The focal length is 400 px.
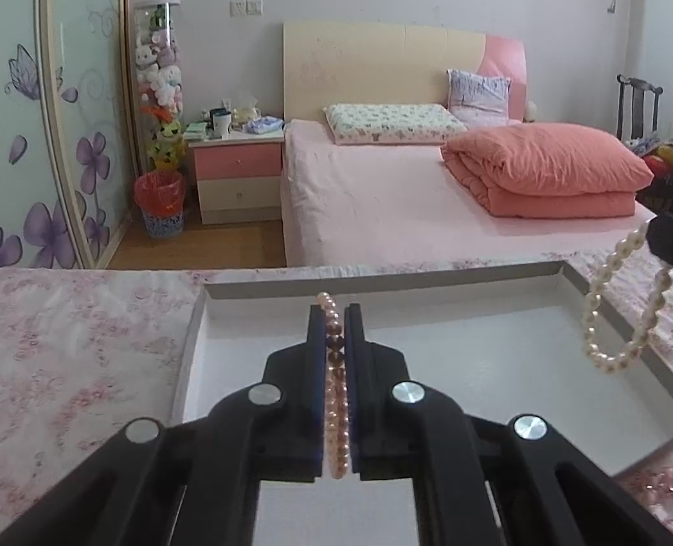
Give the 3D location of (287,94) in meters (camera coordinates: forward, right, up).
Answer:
(1.893, -0.256, 0.924)

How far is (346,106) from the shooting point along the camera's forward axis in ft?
6.096

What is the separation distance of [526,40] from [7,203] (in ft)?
9.094

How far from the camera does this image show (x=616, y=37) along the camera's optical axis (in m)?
1.984

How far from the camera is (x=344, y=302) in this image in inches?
12.00

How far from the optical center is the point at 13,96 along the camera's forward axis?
2.740 feet

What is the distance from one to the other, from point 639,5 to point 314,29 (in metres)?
2.503

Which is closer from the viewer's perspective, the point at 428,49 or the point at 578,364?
the point at 578,364

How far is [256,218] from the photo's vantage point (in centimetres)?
196.4

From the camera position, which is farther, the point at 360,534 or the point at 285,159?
the point at 285,159

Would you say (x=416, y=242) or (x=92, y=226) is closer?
(x=416, y=242)

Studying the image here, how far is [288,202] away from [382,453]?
4.829ft

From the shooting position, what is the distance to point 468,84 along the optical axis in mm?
1892

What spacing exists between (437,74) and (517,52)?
1.901 ft

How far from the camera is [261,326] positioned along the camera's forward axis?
0.294m

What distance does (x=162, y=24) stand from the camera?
149.5cm

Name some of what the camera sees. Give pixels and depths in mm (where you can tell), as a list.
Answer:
- shallow grey tray [188,353]: 240 mm
- folded orange quilt [548,174]: 1051 mm
- white bracelet [616,315]
- pink pearl bracelet [336,406]

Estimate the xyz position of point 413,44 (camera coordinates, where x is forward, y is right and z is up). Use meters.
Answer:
(1.849, 0.425, 1.222)
